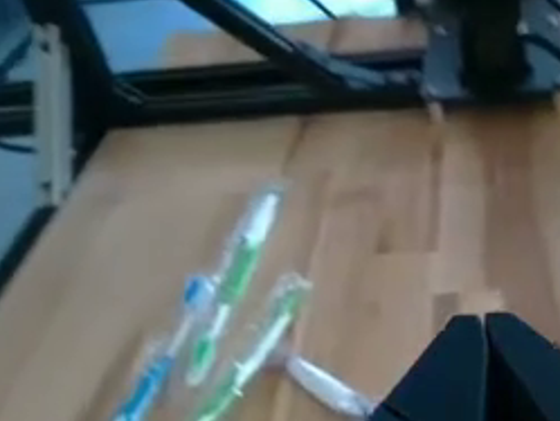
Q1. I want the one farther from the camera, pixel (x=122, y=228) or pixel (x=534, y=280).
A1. My answer is pixel (x=122, y=228).

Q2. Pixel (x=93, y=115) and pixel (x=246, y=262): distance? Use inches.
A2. Close to 10.3 inches.

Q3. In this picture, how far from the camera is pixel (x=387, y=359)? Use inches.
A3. I'd say 16.9 inches.

